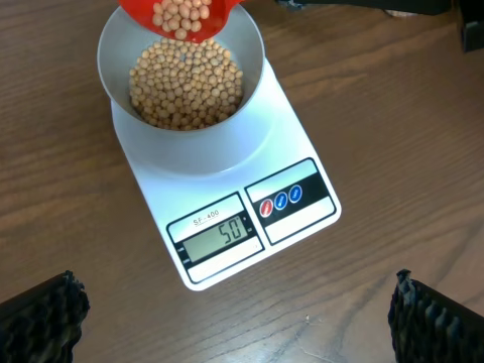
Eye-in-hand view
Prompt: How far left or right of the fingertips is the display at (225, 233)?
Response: 0.012 meters to the left

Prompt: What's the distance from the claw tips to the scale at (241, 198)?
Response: 0.189 meters

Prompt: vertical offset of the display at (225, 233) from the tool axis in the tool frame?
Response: 0.090 meters down

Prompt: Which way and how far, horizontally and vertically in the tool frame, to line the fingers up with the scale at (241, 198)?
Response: 0.001 meters to the right / 0.065 meters down

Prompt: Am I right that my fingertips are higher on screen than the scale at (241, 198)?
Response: no

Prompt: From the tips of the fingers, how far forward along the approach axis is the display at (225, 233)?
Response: 0.161 meters

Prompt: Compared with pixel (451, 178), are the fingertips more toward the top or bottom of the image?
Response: bottom

